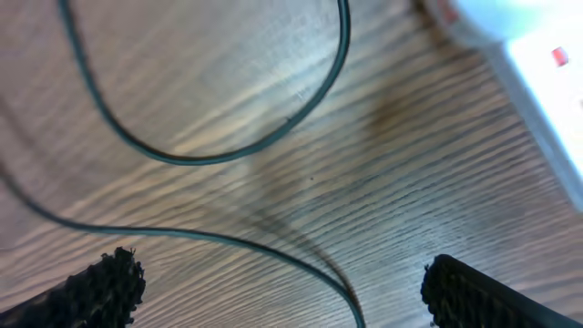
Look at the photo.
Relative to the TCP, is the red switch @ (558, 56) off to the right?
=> yes
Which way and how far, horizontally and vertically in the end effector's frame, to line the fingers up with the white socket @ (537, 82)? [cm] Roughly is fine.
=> right: 10 centimetres and up: 5 centimetres
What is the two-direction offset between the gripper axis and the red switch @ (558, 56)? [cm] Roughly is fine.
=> right: 10 centimetres and up: 6 centimetres
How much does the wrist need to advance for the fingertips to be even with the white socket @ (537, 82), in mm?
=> 46 millimetres
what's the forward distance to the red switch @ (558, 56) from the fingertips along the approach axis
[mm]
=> 45 millimetres
